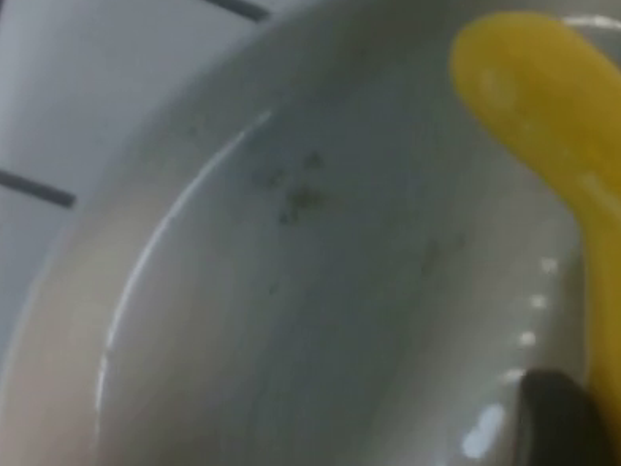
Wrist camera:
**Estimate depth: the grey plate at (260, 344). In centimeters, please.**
approx. 16.9 centimeters

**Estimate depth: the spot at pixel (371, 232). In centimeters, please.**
approx. 16.6 centimeters

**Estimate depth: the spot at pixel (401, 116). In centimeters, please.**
approx. 16.1 centimeters

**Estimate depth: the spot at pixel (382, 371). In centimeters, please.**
approx. 17.3 centimeters

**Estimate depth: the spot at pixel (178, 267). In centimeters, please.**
approx. 16.4 centimeters

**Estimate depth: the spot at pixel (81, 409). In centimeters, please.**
approx. 16.8 centimeters

